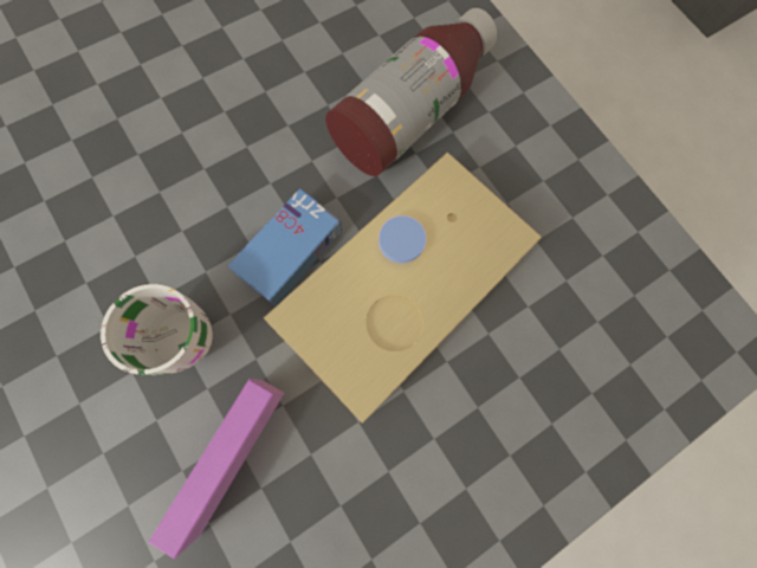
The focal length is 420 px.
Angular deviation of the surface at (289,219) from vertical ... 90°
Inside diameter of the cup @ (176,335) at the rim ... 4.2 cm
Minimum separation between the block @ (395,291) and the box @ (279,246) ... 0.7 cm
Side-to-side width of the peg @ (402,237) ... 2.8 cm
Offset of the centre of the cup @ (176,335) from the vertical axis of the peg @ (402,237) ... 14.6 cm
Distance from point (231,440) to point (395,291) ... 12.1 cm
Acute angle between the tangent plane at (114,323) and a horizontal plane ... 89°
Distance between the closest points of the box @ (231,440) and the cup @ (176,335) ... 3.2 cm
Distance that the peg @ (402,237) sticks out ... 0.6 cm
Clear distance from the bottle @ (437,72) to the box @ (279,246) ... 4.1 cm
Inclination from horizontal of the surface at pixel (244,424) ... 1°
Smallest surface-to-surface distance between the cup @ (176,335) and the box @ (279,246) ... 2.9 cm
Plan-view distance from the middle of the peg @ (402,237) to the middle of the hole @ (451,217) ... 3.6 cm
